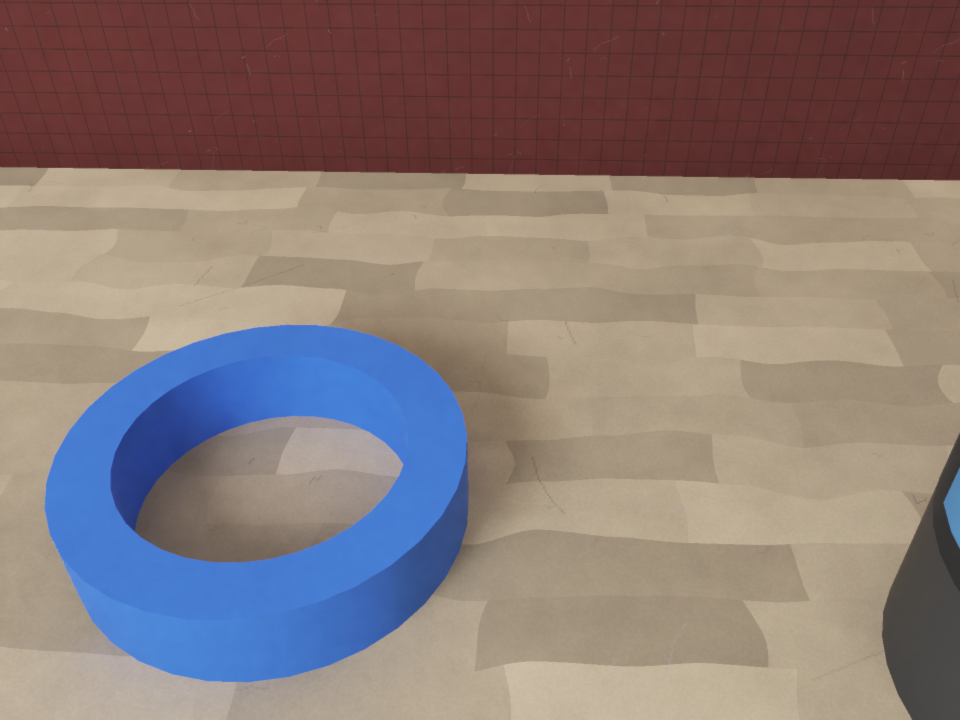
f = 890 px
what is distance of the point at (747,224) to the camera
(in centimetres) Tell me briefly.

It's roughly 36.6 centimeters from the lens.

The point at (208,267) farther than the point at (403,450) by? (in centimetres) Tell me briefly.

8.9 centimeters behind.

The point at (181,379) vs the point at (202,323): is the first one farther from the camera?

no

